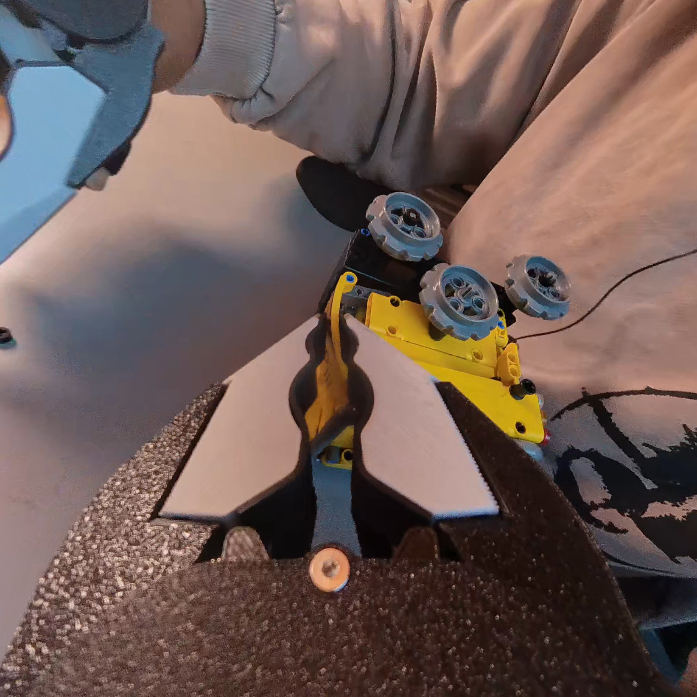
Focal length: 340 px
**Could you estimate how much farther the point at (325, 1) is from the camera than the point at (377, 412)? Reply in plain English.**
Roughly 166 mm farther from the camera.

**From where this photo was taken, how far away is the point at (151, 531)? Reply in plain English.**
About 59 mm from the camera.

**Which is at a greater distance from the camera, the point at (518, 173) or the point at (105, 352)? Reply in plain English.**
The point at (518, 173) is deeper.

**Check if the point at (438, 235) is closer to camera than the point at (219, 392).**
No.

